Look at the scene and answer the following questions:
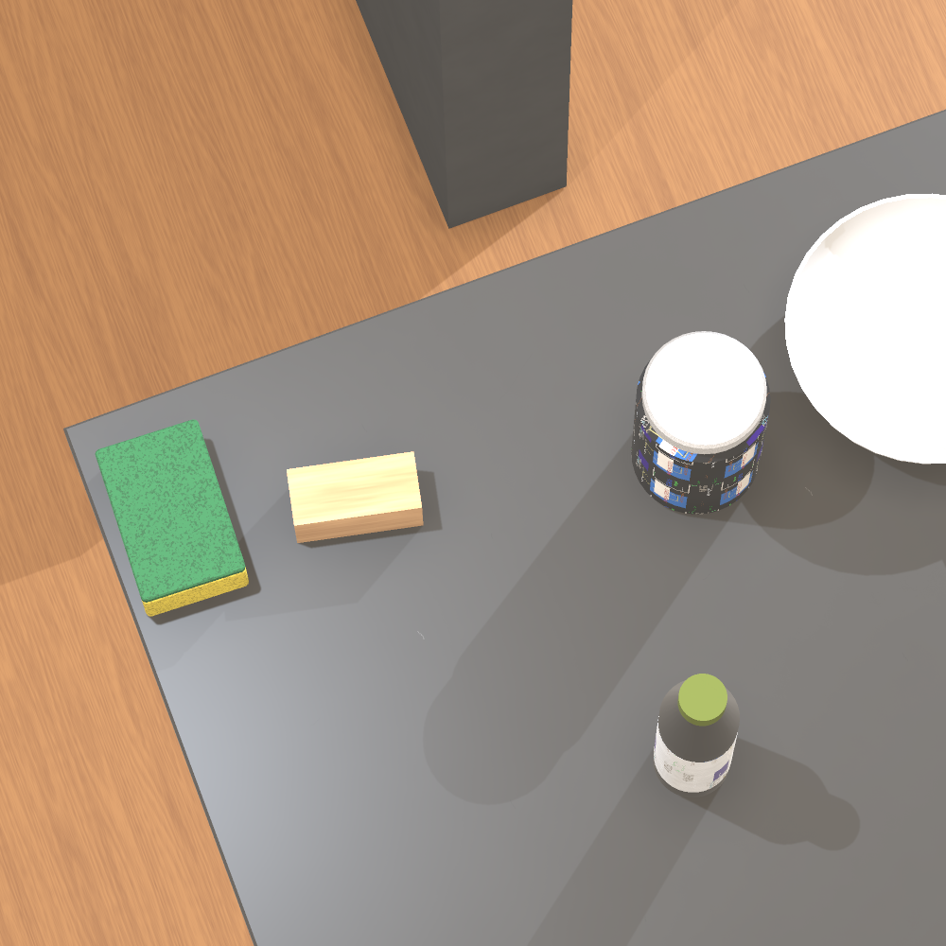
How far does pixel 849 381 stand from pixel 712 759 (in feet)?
1.030

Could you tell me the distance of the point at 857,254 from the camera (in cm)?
267.7

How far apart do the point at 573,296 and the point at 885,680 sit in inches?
13.27

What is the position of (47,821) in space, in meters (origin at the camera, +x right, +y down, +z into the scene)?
(-0.368, 0.301, 3.435)

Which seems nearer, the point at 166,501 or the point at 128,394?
the point at 166,501

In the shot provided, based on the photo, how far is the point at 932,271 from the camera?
2687 mm

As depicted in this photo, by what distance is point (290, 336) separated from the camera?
140.50 inches

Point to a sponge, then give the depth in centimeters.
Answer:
(172, 517), 260.3 centimeters

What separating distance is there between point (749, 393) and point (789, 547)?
154 mm

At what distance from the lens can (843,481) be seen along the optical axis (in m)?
2.649

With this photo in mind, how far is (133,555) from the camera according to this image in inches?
102.18

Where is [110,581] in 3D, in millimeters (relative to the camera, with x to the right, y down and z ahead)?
(-320, 95, 3500)

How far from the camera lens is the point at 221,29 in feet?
12.011

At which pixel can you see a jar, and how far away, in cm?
[700, 422], 251.8 cm

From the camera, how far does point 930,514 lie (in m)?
2.641

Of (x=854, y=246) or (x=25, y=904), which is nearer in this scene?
(x=854, y=246)

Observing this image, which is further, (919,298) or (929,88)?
(929,88)

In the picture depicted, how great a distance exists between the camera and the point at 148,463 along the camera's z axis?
102.94 inches

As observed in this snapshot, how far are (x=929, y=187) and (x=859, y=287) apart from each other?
0.091 meters
